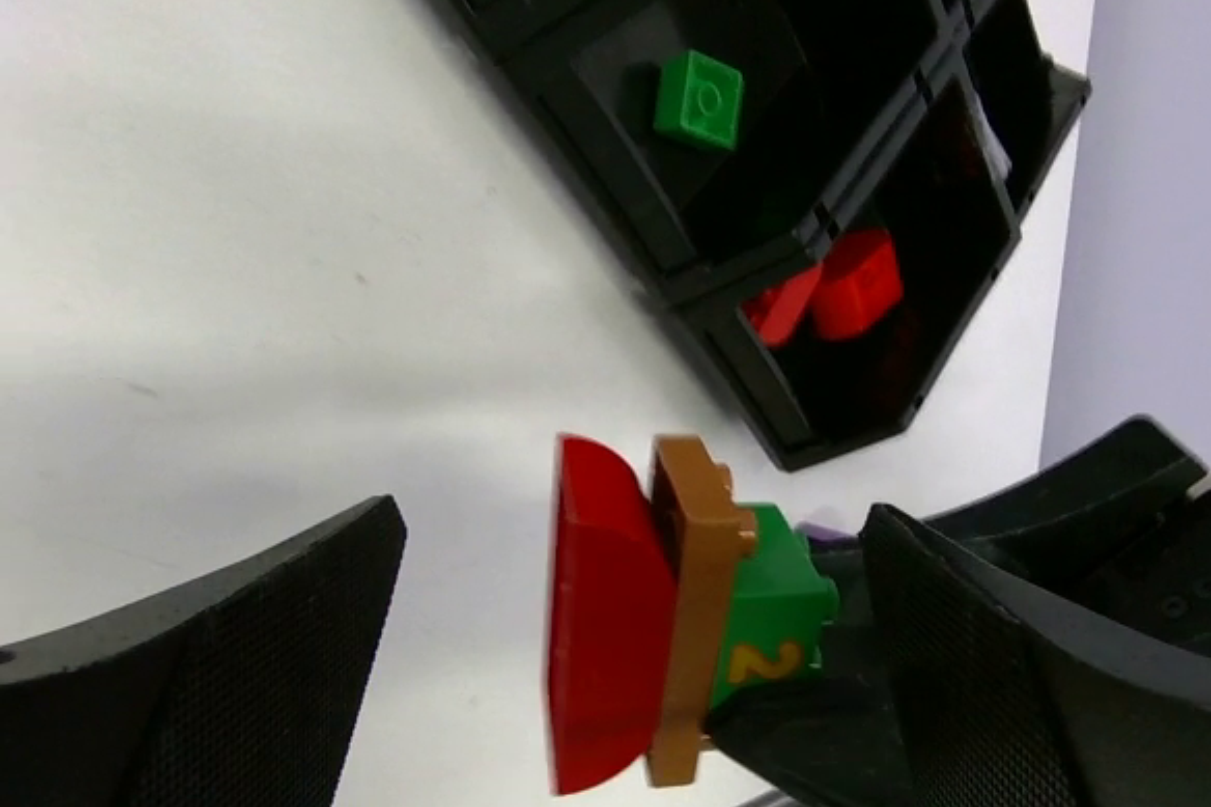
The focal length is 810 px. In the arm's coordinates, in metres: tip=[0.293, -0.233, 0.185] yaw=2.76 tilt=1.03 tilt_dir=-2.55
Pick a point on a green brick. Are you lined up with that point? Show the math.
Green brick: at (697, 110)
Spot straight below the gripper: (628, 514)
Error right in the image ≈ 0.161 m
Error up in the image ≈ 0.130 m
Image right, in the arm's axes = (cos(yaw), sin(yaw)) = (cos(2.76), sin(2.76)) = (-0.928, 0.372)
Image up, in the arm's axes = (-sin(yaw), cos(yaw)) = (-0.372, -0.928)
Move = error right × image right + error up × image up = 0.161 × (-0.928, 0.372) + 0.130 × (-0.372, -0.928) = (-0.198, -0.061) m
Target = tip + move = (0.293, -0.233) + (-0.198, -0.061) = (0.095, -0.294) m
Length of the move = √((-0.198)² + (-0.061)²) = 0.207 m
Lined up (within 0.02 m)? 0.207 ≥ 0.02, so no
